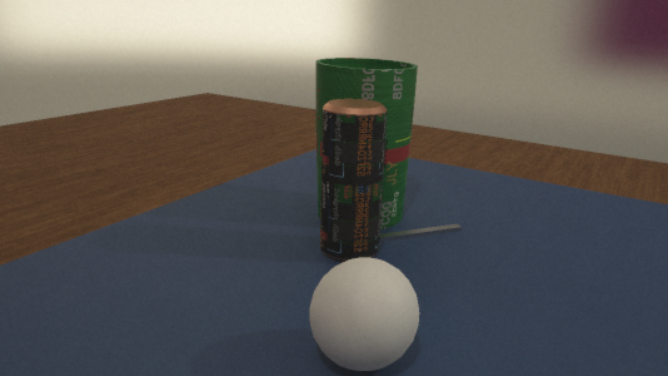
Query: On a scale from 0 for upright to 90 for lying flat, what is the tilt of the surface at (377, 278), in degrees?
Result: 66 degrees
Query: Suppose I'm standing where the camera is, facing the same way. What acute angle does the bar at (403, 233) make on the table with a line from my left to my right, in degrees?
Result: 19 degrees
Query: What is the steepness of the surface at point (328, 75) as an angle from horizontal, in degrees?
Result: 89 degrees
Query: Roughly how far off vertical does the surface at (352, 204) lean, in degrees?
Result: 0 degrees
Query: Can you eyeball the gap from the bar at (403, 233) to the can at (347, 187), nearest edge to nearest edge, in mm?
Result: 4 mm
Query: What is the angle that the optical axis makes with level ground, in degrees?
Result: 19 degrees
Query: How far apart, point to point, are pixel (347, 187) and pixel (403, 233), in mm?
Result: 103 mm
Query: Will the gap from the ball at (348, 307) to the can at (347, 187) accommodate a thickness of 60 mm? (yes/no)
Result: yes
